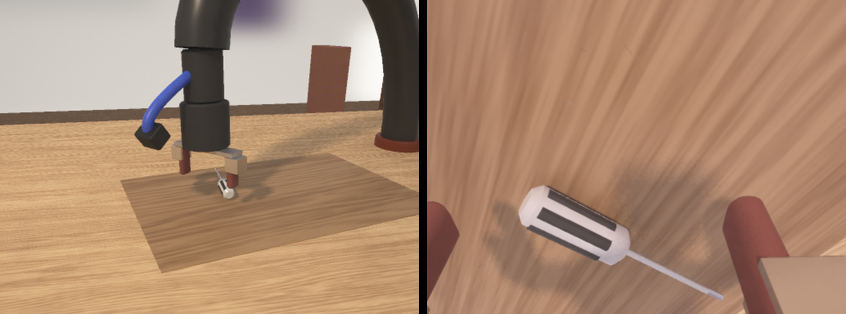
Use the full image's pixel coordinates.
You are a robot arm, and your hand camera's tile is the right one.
For the point at x=653, y=23 and the point at x=567, y=225, whose distance to the camera is larger?
That would be the point at x=567, y=225.
What is the distance between the camera and the point at x=797, y=238?
I'd say 146 mm.
What's the distance from my viewpoint to the point at x=535, y=204?
About 115 mm from the camera.
Could you work out the distance between the screwdriver at pixel x=587, y=231 and the point at x=624, y=86?
Roughly 56 mm.
What's the straight distance from the point at x=567, y=225 over to the point at x=653, y=23?
Around 75 mm.
distance the point at x=614, y=279 and the point at x=797, y=238
About 90 mm.
If you measured from the camera, would the screwdriver at pixel x=587, y=231 or the point at x=624, y=86 be closer?
I'd say the point at x=624, y=86.
What depth would a depth sensor at the camera report for the point at x=600, y=285?
172 mm from the camera.
